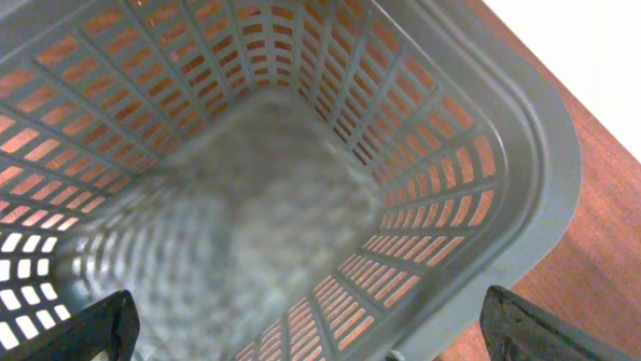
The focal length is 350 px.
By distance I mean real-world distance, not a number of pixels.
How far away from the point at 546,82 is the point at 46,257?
489 mm

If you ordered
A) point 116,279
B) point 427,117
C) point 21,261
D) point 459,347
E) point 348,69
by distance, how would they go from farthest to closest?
1. point 459,347
2. point 116,279
3. point 21,261
4. point 348,69
5. point 427,117

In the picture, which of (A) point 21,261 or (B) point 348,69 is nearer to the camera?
(B) point 348,69

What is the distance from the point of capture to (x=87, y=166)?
337 mm

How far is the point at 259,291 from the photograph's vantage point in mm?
400

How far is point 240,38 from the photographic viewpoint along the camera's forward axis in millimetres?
337

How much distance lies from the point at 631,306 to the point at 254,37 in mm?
560

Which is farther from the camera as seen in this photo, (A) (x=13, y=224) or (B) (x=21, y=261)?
(B) (x=21, y=261)

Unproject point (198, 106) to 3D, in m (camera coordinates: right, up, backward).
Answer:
(-0.136, 0.083, -0.387)

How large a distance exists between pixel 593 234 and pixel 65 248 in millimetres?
661

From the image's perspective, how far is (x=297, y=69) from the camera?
1.305 ft

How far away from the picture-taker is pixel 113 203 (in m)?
0.406

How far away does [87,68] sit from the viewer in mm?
256

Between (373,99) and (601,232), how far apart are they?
38.9 cm

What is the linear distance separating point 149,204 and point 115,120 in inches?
5.22

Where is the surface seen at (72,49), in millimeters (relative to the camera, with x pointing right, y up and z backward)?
(-169, 90, -233)

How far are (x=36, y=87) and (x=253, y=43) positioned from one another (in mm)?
194

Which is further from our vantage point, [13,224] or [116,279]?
[116,279]

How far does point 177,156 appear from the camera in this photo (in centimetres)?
42.5

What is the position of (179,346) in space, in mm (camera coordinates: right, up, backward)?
(-158, -186, -384)

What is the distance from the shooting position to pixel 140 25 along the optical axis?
9.89 inches

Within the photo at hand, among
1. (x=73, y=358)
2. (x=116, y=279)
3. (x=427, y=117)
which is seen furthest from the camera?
(x=116, y=279)

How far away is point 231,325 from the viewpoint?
39.1 centimetres
